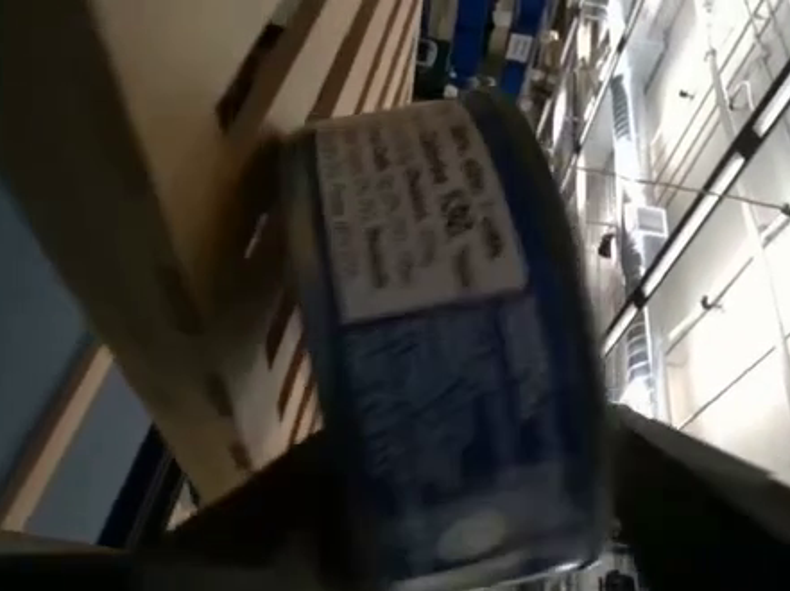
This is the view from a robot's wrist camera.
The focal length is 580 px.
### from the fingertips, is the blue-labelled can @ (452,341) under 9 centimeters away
Yes

